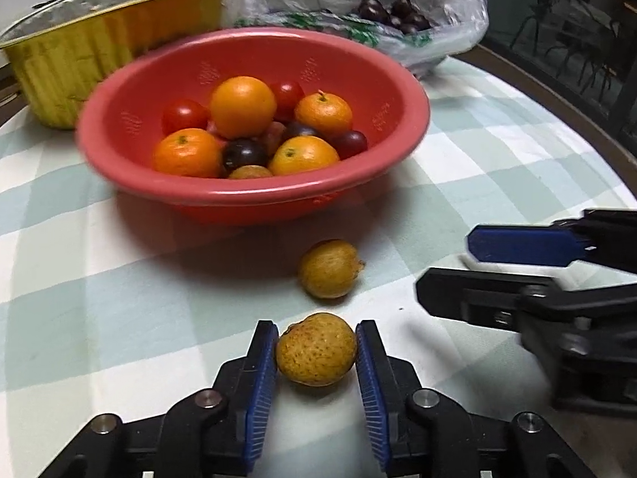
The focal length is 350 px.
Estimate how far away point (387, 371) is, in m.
0.094
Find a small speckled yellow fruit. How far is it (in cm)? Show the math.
Location: (315, 349)
Opposite edges: (280, 370), (354, 333)
Apparent size = sqrt((354 - 280)^2 + (370 - 333)^2) = 83 px
Physical size: about 2.8 cm
Depth = focal length * physical size / apparent size = 350 * 2.8 / 83 = 11.8 cm
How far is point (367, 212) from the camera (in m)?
0.196
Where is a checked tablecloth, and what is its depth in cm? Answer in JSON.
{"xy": [43, 277], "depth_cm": 14.9}
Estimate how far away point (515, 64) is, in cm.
188.4
